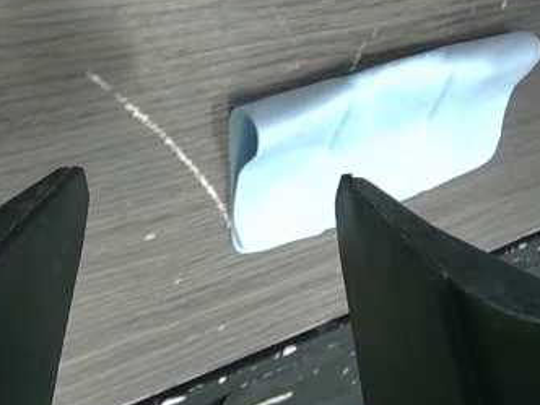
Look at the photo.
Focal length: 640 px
### Left or right: where is the light-blue cloth at (x=410, y=122) relative to the jaws? Reply in plain English.
Right, I think.

